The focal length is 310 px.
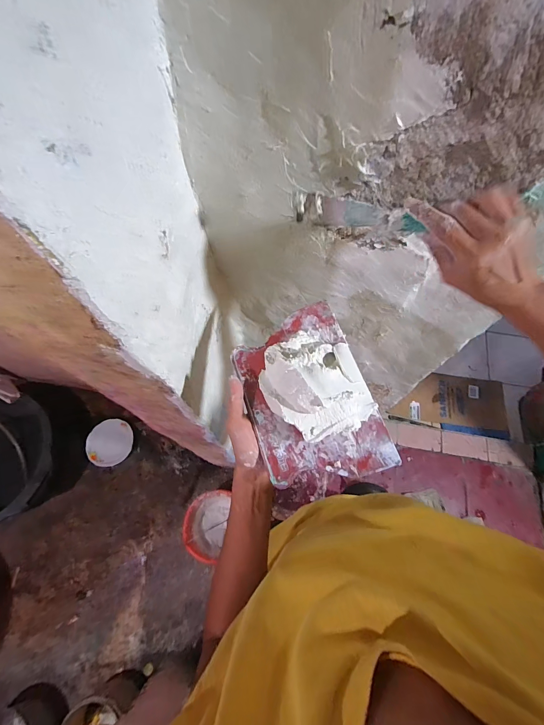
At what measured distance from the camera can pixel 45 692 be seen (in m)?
1.069

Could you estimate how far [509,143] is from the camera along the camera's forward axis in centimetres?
28.5

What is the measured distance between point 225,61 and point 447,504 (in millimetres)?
1587

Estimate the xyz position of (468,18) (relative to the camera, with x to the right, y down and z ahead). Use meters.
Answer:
(0.135, -0.237, 0.217)

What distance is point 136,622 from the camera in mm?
1215

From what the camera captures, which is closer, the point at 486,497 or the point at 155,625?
the point at 155,625

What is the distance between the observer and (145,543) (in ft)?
4.297

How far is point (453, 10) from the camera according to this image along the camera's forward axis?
21.4cm

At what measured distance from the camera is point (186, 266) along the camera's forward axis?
0.389 m

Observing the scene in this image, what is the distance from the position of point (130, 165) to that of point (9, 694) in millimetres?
1778

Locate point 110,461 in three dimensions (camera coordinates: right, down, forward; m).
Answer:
(-0.734, 0.451, 1.433)

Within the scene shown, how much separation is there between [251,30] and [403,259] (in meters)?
0.293

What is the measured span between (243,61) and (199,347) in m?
0.326

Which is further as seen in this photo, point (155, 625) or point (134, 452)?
point (134, 452)

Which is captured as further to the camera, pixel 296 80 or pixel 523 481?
pixel 523 481

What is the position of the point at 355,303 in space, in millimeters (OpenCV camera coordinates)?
(142, -101, 535)

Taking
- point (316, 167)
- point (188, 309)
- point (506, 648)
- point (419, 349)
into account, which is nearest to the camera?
point (506, 648)

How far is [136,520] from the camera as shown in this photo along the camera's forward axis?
1338 millimetres

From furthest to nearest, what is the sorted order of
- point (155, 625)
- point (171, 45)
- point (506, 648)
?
point (155, 625) > point (171, 45) > point (506, 648)

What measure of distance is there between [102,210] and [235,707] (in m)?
0.349

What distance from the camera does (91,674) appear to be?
114.9cm

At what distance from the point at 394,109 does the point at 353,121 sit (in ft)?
0.116

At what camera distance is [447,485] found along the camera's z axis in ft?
4.536
